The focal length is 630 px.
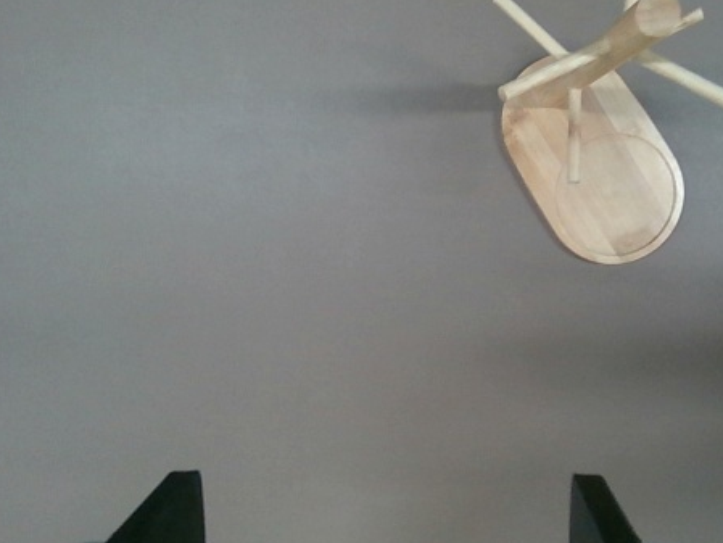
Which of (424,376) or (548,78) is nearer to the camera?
(548,78)

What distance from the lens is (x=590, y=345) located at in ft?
2.045

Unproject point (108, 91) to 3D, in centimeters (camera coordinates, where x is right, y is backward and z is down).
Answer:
(-24.7, -64.0, -17.8)

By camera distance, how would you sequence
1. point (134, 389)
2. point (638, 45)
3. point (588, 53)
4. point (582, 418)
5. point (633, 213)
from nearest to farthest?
point (638, 45) < point (588, 53) < point (633, 213) < point (582, 418) < point (134, 389)

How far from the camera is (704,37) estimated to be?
0.575m

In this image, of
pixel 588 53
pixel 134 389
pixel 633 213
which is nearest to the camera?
pixel 588 53

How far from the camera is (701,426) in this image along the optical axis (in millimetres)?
622

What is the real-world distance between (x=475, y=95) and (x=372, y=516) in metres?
0.451

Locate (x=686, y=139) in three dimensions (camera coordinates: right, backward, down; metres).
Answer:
(0.322, -0.589, -0.131)

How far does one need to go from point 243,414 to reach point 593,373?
36.7 centimetres

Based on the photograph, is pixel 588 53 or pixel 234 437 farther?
pixel 234 437

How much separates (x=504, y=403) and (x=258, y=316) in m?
0.270

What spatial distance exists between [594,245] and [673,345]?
0.137m

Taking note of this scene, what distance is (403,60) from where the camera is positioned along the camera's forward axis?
0.608m

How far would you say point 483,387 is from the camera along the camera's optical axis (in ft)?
2.098

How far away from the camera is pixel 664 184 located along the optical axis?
588 millimetres

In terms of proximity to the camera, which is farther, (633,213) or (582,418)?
(582,418)

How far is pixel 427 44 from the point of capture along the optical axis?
0.604 m

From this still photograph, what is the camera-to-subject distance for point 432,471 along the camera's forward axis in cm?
65.6

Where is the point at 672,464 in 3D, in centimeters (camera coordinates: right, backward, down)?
(33.0, -63.0, 20.6)

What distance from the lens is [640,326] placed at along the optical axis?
61.6 centimetres

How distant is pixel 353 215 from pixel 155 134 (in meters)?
0.211

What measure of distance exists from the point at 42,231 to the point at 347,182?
31.3 cm
